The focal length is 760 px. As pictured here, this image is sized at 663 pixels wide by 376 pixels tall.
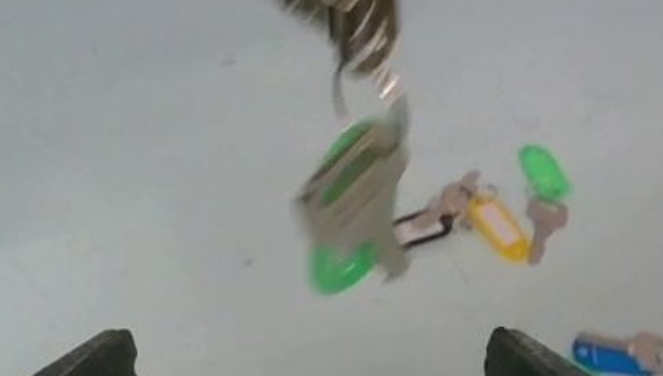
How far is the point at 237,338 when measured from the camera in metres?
0.41

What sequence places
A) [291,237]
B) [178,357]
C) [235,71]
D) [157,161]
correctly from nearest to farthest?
1. [178,357]
2. [291,237]
3. [157,161]
4. [235,71]

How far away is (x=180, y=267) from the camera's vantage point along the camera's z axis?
1.422ft

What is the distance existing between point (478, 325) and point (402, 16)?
270mm

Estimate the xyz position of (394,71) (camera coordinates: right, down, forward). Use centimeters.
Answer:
(4.4, -8.2, 55.5)

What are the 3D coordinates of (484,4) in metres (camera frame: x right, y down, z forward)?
(0.119, -0.142, 0.611)

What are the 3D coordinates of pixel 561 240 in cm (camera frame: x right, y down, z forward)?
(14.1, 3.3, 46.8)

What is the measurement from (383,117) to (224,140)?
0.348 ft

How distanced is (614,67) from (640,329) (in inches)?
8.82

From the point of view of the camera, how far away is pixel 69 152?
0.48 meters

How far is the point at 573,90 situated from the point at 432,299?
0.21 metres

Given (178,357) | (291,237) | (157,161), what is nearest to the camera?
(178,357)

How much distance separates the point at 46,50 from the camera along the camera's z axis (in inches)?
21.31

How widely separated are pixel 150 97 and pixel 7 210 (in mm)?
124

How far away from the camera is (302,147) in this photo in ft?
1.64

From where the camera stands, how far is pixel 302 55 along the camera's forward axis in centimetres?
55.6

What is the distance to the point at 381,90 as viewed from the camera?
1.631 ft

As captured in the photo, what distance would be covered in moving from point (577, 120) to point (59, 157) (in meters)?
0.35

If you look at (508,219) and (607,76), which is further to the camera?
(607,76)

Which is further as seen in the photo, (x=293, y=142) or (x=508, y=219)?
(x=293, y=142)

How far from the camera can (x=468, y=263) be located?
1.482ft

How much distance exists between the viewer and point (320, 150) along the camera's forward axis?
499 millimetres
